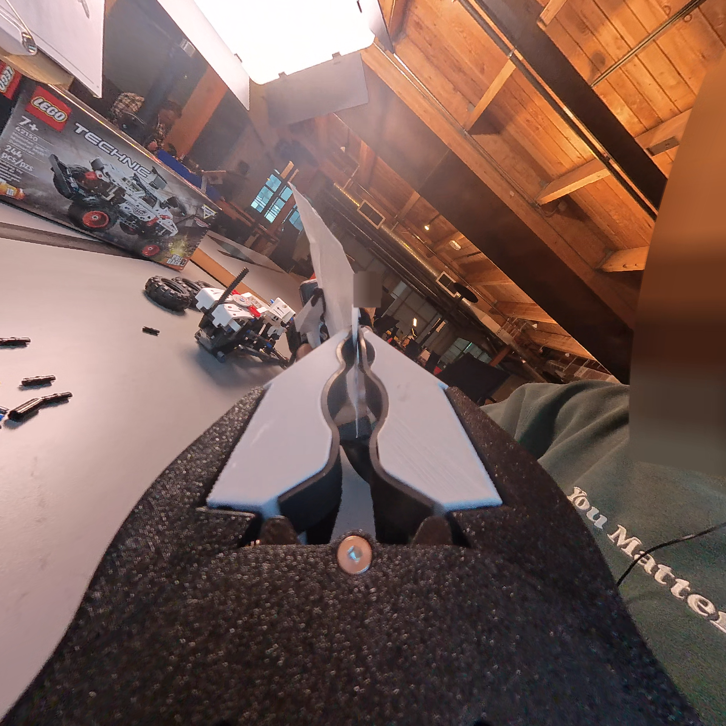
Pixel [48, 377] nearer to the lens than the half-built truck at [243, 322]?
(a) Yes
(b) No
(a) Yes
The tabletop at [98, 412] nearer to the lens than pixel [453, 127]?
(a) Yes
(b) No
(a) Yes
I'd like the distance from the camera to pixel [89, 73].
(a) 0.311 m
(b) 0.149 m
(a) 0.311 m
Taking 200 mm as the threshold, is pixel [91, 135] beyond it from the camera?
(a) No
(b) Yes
(b) Yes
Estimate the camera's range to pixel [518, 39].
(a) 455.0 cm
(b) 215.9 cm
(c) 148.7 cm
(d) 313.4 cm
(b) 215.9 cm
